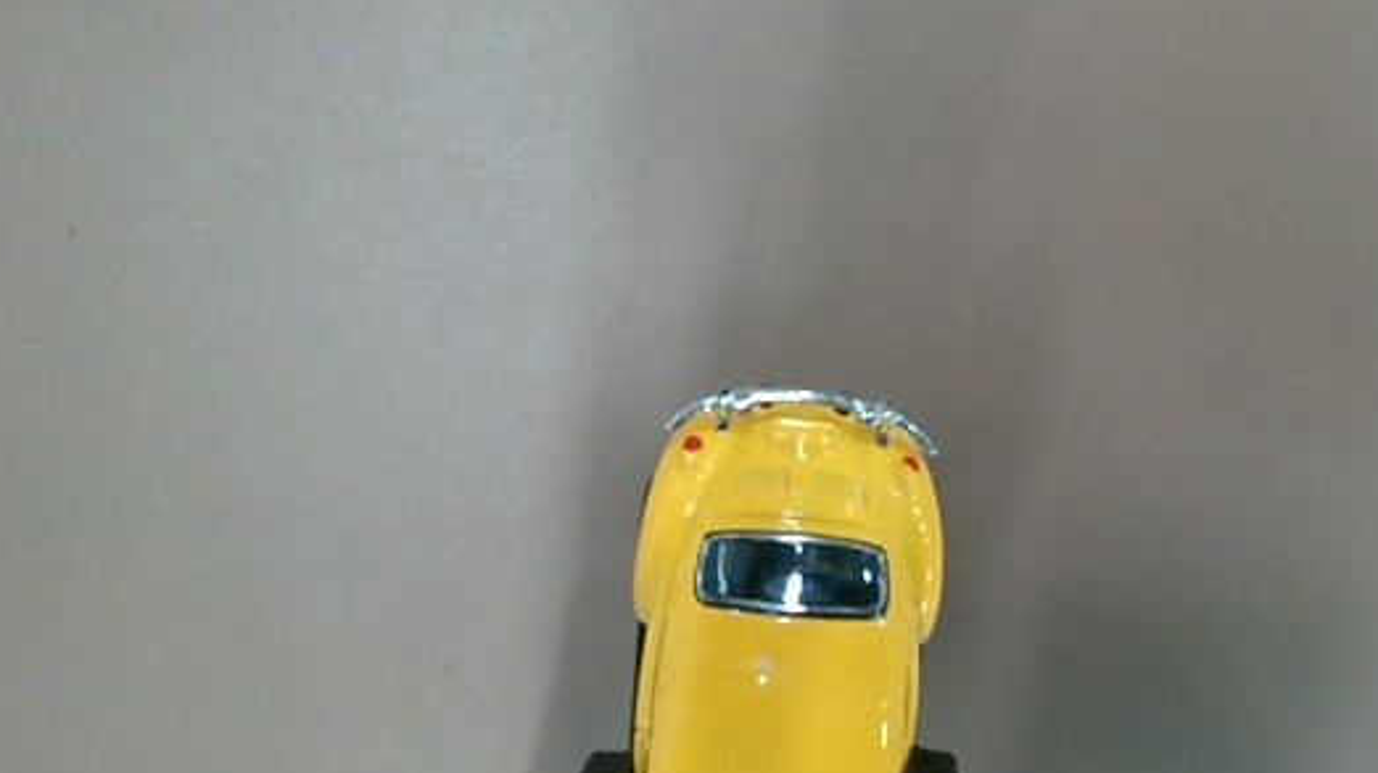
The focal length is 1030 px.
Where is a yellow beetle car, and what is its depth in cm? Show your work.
Location: (790, 523)
Edge pixels: (635, 710), (914, 731)
Apparent span = sqrt((914 - 635)^2 + (731 - 710)^2) = 280 px
Physical span: about 4.2 cm
Depth = focal length * physical span / apparent span = 1030 * 4.2 / 280 = 15.4 cm
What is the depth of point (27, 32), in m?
0.253
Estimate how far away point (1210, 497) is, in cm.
33.0
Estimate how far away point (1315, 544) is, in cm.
33.9
